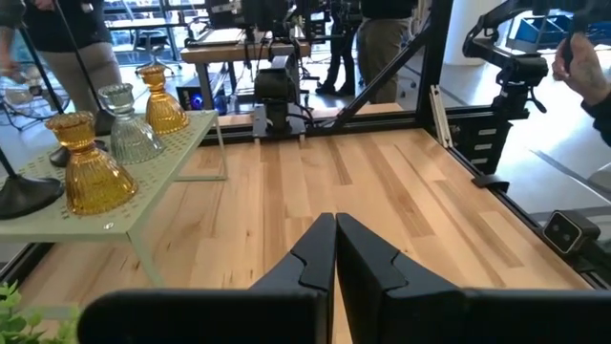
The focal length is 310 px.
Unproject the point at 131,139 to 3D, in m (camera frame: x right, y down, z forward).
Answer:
(-0.237, -0.048, 0.414)

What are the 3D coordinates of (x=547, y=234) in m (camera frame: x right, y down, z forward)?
(0.351, 0.086, 0.448)

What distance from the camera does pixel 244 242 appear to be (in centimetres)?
49.3

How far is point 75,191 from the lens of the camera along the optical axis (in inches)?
12.76

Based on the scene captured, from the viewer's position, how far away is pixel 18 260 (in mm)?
452

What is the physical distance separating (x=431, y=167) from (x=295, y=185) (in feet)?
0.969

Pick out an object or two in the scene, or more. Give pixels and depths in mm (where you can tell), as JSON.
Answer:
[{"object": "glass holders", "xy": [88, 172]}, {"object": "table", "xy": [191, 148], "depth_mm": 461}]

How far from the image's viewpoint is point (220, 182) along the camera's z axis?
0.646 meters

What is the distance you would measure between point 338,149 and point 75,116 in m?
0.537

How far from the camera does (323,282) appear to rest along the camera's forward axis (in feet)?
0.200

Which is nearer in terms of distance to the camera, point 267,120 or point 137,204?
point 137,204

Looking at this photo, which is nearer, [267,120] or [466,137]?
[267,120]

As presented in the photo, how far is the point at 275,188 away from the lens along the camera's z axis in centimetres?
61.9

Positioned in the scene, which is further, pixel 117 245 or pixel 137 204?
pixel 117 245

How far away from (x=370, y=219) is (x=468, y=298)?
50.2 centimetres

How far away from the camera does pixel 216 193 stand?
0.612 m

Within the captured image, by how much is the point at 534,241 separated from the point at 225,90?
2.784 meters

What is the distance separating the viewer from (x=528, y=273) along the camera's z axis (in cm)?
41.3
